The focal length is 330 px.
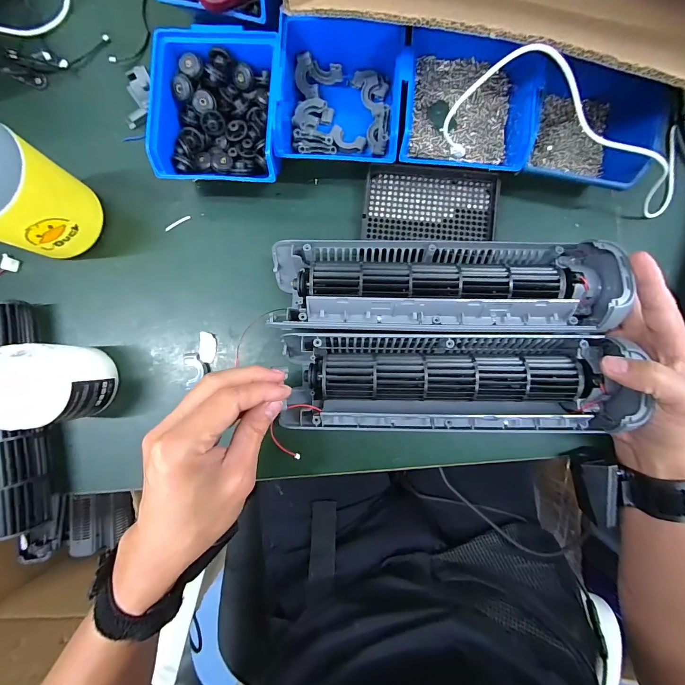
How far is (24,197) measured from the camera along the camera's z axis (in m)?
0.278

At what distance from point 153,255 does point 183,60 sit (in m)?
0.190

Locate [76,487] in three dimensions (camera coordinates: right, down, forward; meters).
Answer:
(-0.286, 0.156, 0.357)

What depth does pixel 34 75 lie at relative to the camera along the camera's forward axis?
38.2cm

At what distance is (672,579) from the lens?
295 millimetres

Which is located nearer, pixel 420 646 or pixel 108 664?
pixel 108 664

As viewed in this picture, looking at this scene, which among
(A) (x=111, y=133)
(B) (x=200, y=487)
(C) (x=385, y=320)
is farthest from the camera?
(A) (x=111, y=133)

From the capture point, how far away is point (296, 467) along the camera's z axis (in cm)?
34.8

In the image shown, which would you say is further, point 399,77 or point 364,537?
point 364,537

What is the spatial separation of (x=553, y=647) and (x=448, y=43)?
612 millimetres

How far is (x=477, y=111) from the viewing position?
0.341 m

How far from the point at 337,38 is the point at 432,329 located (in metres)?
0.314

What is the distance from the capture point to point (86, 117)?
377 millimetres

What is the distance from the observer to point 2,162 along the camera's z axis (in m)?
0.258

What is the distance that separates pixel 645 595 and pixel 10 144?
677mm

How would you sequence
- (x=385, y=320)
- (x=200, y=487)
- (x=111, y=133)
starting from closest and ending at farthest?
1. (x=200, y=487)
2. (x=385, y=320)
3. (x=111, y=133)

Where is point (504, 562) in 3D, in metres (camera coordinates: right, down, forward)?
(0.193, 0.262, 0.396)

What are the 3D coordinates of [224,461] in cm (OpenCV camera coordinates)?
(-8.2, 8.3, 23.2)

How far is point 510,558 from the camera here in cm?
39.8

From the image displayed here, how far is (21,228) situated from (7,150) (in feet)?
0.207

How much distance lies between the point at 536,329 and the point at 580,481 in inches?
6.36

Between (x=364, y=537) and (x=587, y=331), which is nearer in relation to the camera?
(x=587, y=331)

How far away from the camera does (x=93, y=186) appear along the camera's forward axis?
1.203ft
